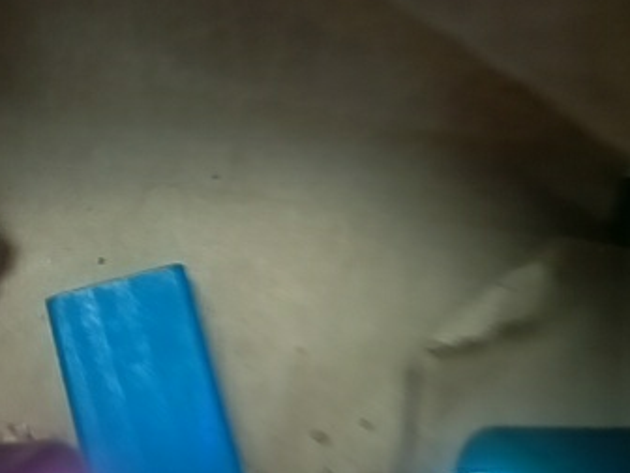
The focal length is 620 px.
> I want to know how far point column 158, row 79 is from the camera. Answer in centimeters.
14.3 centimeters
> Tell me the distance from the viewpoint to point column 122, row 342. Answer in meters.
0.120 meters
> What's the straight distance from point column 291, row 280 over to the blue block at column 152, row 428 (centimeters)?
4.5 centimeters
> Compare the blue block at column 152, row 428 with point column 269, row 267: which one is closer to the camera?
the blue block at column 152, row 428
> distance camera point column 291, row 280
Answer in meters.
0.140 meters
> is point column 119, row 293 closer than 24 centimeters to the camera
yes
